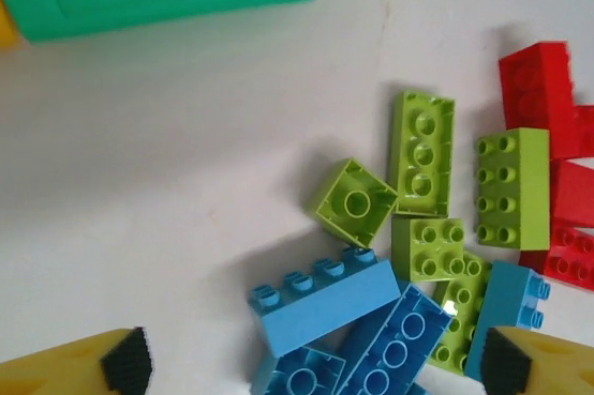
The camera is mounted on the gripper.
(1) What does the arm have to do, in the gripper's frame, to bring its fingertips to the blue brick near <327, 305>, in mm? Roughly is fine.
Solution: right 7, down 50, forward 73
